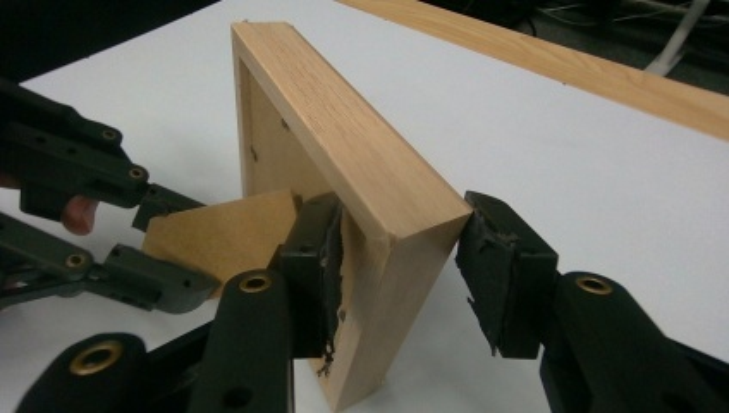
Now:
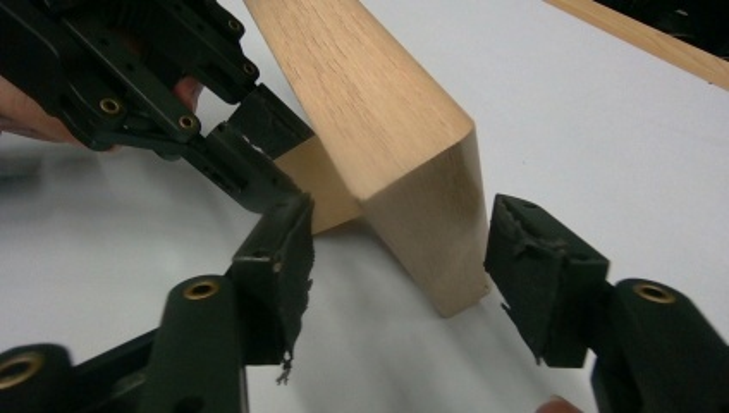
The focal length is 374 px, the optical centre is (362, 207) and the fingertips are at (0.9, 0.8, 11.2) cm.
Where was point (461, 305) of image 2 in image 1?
[354, 398]
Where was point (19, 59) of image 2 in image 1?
out of view
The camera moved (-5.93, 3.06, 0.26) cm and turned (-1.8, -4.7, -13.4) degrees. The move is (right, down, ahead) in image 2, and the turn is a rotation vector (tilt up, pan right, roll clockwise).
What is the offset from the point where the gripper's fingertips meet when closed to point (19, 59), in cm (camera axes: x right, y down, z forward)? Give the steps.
Same point in image 1: out of view, so can't triangulate
Depth ≈ 11.1 cm
Right of the camera = (x − centre x) × depth / focal length = (19 − 362) × 11.1 / 374 = -10.2 cm
Down from the camera = (y − centre y) × depth / focal length = (59 − 207) × 11.1 / 374 = -4.4 cm
Offset = (right, down, depth) − fingertips = (-10.2, -4.4, 11.1) − (0.9, 0.8, 11.2) = (-11.1, -5.2, -0.1) cm
Is that point where the fingertips would close? no
